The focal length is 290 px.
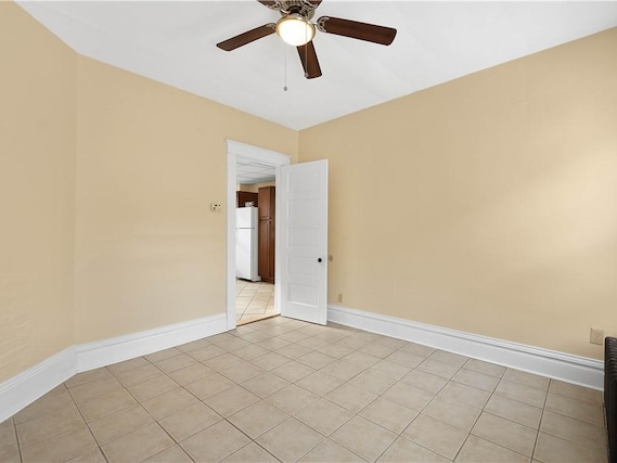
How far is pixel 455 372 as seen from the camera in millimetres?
2543

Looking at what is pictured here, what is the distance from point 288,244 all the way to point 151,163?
6.48 ft

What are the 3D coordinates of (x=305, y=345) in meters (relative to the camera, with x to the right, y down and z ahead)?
(-0.03, 1.22, 3.16)

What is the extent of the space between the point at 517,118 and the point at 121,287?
391 cm

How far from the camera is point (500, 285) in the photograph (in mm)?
2683

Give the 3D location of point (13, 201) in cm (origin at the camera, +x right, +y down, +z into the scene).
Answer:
(-198, -20, 201)

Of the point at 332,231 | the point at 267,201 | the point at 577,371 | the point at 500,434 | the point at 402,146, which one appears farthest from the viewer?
the point at 267,201

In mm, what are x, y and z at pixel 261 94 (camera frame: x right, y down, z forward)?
(-518, -1527, 3300)

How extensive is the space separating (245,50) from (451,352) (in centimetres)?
341

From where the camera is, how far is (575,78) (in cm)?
233

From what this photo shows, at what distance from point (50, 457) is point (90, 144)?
2.26 m

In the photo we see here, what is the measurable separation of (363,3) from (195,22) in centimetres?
121

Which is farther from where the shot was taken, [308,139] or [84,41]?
[308,139]

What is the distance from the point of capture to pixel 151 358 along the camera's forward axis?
9.33ft

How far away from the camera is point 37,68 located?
7.16 ft

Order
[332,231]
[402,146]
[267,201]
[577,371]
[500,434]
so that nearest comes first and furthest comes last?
1. [500,434]
2. [577,371]
3. [402,146]
4. [332,231]
5. [267,201]

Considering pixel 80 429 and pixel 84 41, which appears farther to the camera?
pixel 84 41

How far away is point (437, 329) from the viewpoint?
120 inches

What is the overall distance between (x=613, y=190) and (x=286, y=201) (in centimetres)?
330

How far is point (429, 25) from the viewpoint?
2.16 metres

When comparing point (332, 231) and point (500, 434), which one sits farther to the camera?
point (332, 231)

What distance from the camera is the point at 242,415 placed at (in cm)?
196

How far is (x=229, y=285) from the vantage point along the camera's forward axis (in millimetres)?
3572
